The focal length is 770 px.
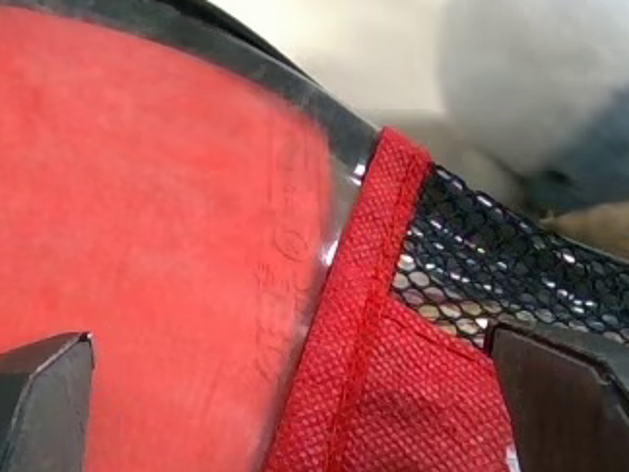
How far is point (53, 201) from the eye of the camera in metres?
0.130

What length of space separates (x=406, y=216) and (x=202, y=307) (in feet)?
0.159

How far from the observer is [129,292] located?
12.3 centimetres

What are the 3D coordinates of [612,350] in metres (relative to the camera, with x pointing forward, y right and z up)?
(0.088, 0.032, -0.013)

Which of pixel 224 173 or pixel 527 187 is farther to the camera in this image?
pixel 527 187

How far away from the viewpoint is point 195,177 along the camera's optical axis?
0.485 ft

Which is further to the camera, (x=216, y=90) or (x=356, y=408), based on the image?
(x=216, y=90)

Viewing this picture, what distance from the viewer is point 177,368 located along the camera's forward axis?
114 mm

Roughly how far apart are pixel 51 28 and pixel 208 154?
48mm

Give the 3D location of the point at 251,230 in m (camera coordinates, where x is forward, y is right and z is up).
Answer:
(0.142, -0.012, 0.001)

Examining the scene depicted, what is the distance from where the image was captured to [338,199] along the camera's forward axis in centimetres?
15.5

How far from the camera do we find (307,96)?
0.571ft

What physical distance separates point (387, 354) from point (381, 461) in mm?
18

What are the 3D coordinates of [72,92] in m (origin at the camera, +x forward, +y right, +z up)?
(0.152, -0.049, 0.029)

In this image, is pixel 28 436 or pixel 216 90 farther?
pixel 216 90

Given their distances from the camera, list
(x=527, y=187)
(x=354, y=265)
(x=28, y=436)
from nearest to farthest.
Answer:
(x=28, y=436) < (x=354, y=265) < (x=527, y=187)

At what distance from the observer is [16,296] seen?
11.4cm

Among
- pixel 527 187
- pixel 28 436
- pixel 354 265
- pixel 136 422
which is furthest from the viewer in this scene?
pixel 527 187

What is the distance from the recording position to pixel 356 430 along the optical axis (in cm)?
12.0

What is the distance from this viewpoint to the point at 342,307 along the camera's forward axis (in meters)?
0.131

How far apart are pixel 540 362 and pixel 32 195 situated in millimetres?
87

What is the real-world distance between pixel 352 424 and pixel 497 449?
26 mm
